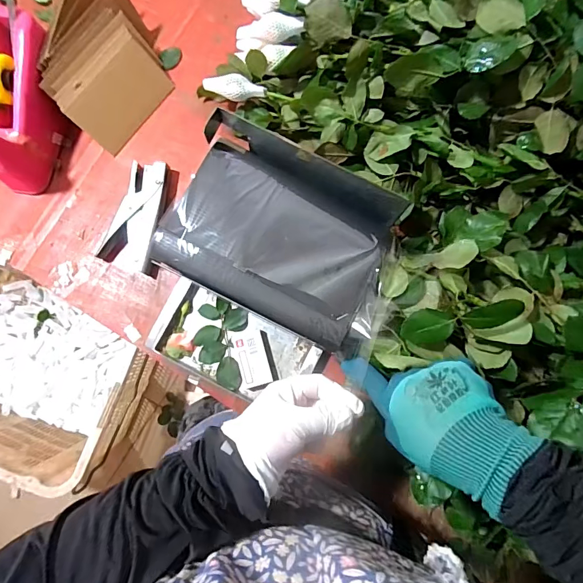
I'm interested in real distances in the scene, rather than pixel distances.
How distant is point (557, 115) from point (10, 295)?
1.536 meters

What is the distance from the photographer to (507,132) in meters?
0.468

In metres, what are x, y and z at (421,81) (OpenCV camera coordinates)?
(0.144, -0.231, 0.440)

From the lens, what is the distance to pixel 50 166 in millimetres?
549

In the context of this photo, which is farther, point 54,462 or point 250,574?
point 54,462

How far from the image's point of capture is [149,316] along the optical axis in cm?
54.4

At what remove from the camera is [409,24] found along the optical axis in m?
0.441

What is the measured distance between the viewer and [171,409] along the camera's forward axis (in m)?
1.221

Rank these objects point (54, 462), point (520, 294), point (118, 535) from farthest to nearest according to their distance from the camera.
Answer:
point (54, 462) > point (520, 294) > point (118, 535)

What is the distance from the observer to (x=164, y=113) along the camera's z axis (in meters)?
0.575

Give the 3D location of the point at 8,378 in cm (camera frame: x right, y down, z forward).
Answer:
(-86.3, 26.5, 121.8)

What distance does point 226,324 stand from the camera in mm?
530

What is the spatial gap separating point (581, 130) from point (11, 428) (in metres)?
1.412

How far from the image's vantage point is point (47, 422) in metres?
1.193

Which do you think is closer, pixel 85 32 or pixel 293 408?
pixel 293 408

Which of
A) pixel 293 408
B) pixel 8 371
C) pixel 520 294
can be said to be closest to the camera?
pixel 293 408

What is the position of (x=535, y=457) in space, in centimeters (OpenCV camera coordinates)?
(17.4, 11.8, 28.4)

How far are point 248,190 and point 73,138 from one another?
0.333 metres

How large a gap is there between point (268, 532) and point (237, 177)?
32.4 centimetres

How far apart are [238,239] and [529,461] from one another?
30.4cm

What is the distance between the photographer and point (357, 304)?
1.269ft

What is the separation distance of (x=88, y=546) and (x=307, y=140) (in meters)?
0.494

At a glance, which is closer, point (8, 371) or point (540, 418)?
point (540, 418)
